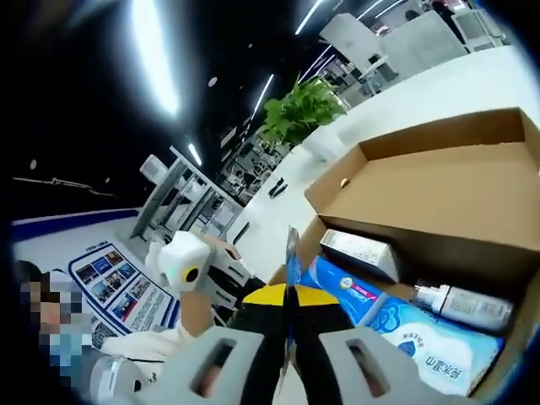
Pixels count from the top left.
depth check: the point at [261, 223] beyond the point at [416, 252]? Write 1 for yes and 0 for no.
1
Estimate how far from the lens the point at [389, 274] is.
around 0.16 metres
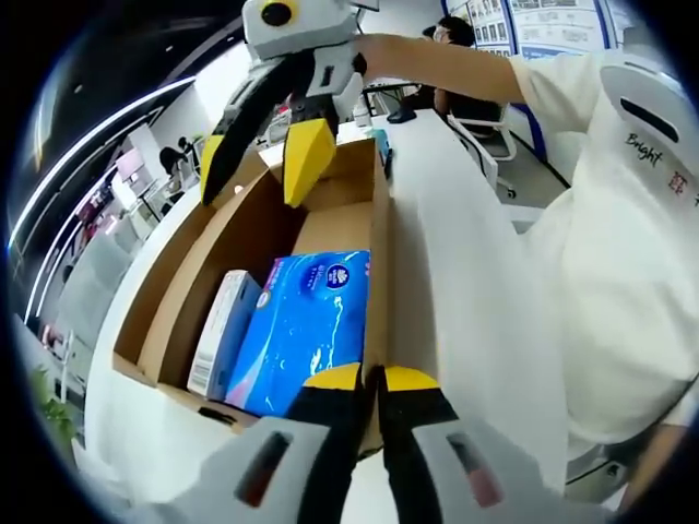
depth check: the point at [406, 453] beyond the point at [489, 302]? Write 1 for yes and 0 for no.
0
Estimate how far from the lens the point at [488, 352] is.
around 0.16 metres
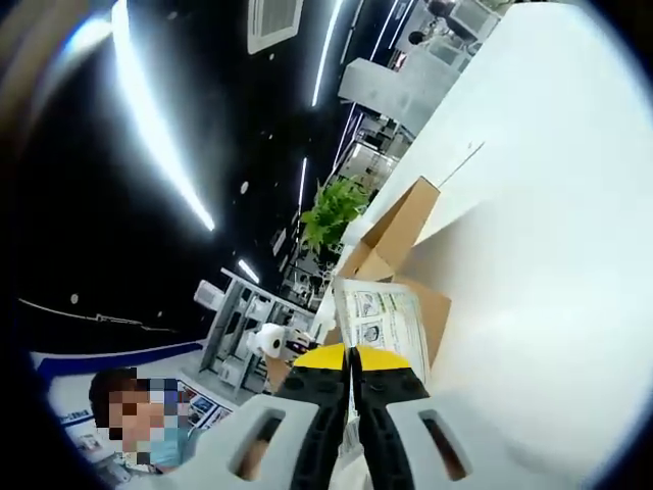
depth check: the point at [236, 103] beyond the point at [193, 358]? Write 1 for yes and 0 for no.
0
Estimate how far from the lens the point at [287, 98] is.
around 2.53 metres
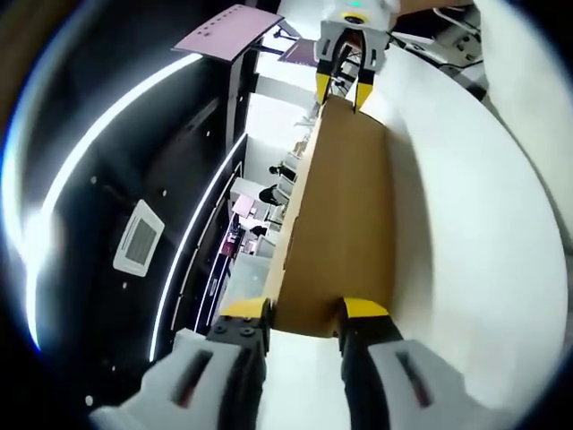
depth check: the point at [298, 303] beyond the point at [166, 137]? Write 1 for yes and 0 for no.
0
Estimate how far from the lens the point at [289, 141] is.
around 5.15 metres
